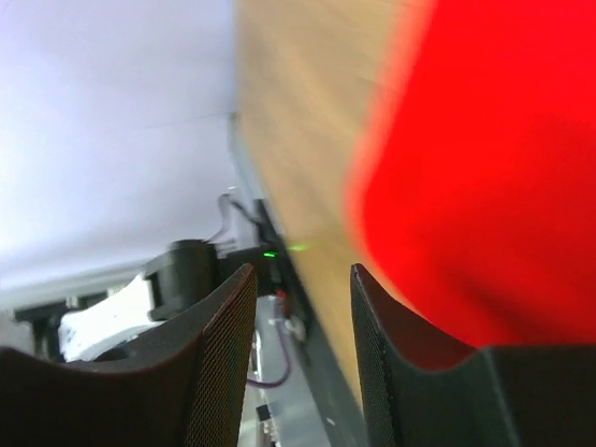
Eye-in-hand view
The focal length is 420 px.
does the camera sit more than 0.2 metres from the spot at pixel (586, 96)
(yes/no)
no

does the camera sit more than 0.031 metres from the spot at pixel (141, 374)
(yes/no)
yes

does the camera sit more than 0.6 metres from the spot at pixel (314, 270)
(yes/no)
no

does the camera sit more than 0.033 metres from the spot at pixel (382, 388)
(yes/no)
yes

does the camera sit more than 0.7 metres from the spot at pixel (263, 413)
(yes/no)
yes

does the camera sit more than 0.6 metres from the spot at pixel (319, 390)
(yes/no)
no

